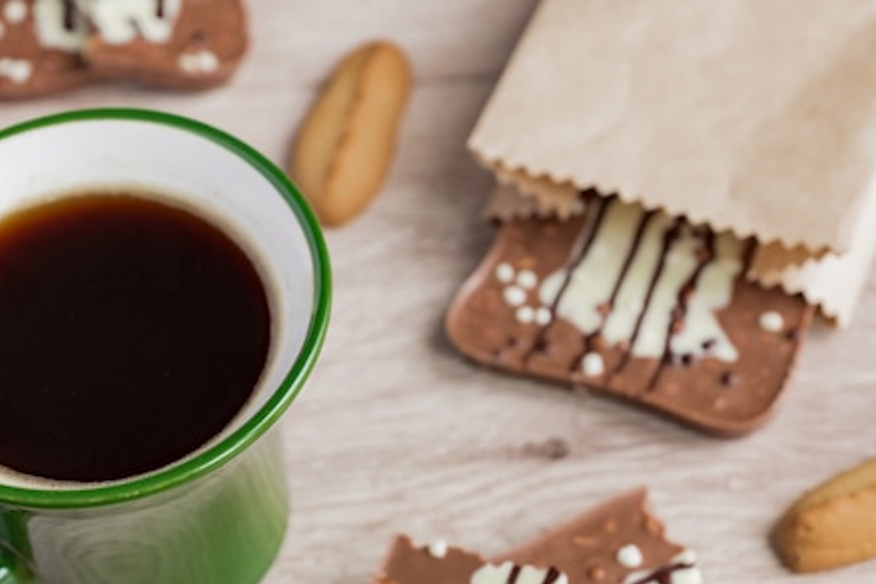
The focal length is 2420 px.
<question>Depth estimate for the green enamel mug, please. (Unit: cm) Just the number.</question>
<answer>43.1</answer>
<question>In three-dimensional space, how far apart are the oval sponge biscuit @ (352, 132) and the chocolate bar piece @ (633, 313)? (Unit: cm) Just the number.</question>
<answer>7.7</answer>
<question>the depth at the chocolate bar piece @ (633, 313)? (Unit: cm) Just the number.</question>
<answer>51.0</answer>
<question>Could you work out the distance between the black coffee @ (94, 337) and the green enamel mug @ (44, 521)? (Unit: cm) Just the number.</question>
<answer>3.8</answer>
